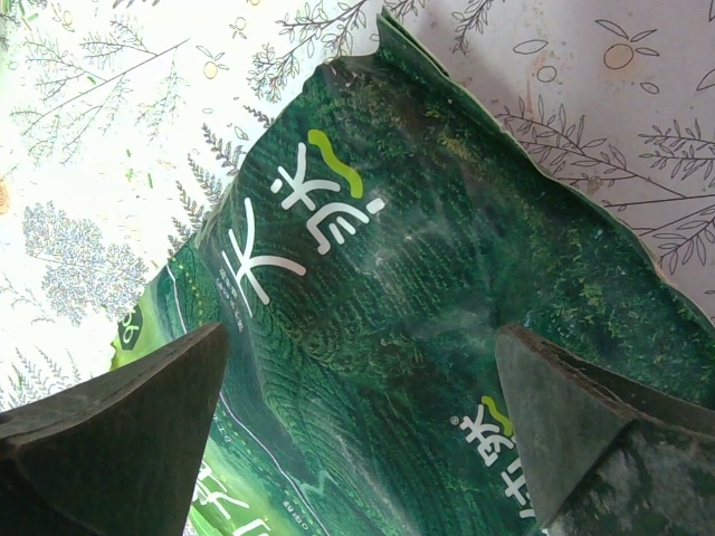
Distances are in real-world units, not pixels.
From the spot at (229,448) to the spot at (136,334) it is 3.6 inches.
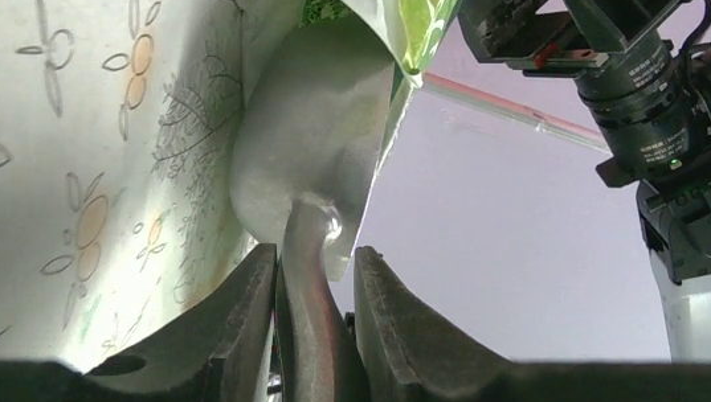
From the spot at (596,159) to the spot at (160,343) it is 29.9 inches.
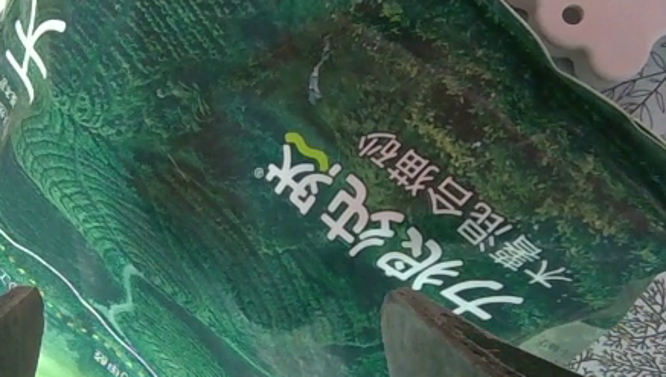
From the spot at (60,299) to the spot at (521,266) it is 5.4 inches.
